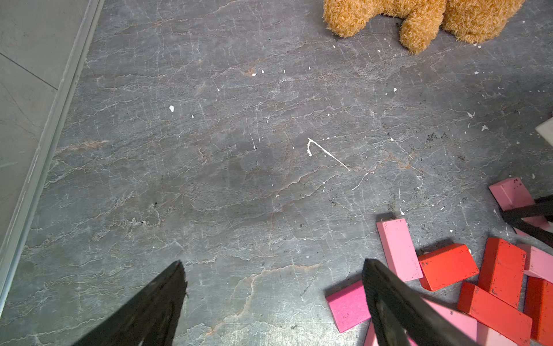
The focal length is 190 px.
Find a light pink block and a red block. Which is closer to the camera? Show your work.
Light pink block: pixel (502, 190), depth ≈ 23.3 cm
Red block: pixel (448, 264), depth ≈ 20.9 cm
Comparison: 20.9 < 23.3
Answer: red block
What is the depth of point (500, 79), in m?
0.29
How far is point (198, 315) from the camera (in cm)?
20.8
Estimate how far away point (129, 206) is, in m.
0.24
